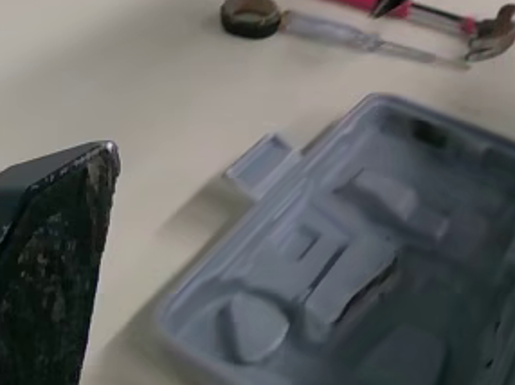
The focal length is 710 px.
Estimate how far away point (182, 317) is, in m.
0.26
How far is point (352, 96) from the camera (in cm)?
40.8
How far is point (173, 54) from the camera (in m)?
0.43
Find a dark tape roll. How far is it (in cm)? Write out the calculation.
Pixel: (249, 15)
Opposite edges: (220, 17), (281, 17)
Span in the image = 281 − 220 = 61 px
Real span ≈ 4.0 cm
Distance from the camera = focal length × real span ÷ span in the image = 710 × 4.0 ÷ 61 = 46.6 cm
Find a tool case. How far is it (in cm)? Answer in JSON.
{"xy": [422, 303], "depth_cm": 27.4}
